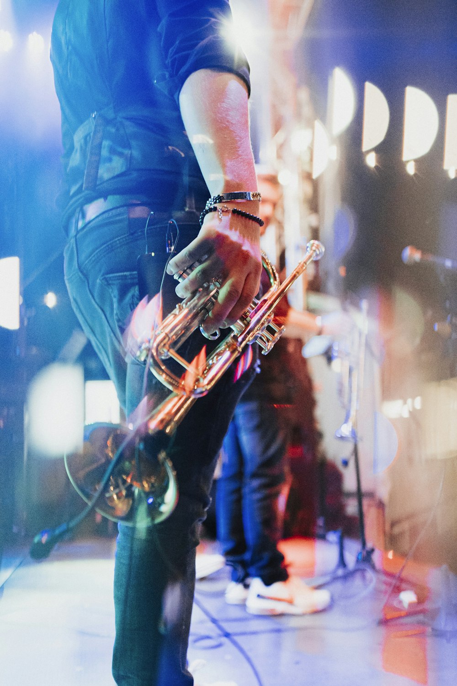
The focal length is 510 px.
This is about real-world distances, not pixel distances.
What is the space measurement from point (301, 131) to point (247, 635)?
80.0 inches

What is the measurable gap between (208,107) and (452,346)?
1417mm

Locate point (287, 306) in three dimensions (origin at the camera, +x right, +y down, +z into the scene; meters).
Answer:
(0.21, -0.13, 1.85)

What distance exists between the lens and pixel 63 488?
1.78 meters

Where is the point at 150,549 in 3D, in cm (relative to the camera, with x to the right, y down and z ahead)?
(-10, 25, 63)

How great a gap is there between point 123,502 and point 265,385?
3.84 feet

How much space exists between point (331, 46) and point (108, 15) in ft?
5.89

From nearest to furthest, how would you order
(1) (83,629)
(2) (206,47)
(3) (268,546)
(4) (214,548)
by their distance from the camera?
(2) (206,47) < (1) (83,629) < (3) (268,546) < (4) (214,548)

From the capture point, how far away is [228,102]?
612mm

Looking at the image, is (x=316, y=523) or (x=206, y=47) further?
(x=316, y=523)

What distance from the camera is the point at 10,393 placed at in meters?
1.64

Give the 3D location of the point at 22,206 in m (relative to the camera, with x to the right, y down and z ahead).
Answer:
(-0.65, -0.43, 1.62)

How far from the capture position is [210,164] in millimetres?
610

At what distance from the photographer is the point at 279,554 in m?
1.54

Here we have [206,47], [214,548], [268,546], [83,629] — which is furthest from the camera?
[214,548]

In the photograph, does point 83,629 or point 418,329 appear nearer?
point 83,629

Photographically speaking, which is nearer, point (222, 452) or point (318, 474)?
point (222, 452)

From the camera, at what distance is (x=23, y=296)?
1687 millimetres

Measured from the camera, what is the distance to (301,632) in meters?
1.24

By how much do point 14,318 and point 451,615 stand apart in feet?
5.05

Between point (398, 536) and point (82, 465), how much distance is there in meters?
1.76

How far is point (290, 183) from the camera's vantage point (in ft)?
7.83

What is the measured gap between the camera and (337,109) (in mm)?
2275
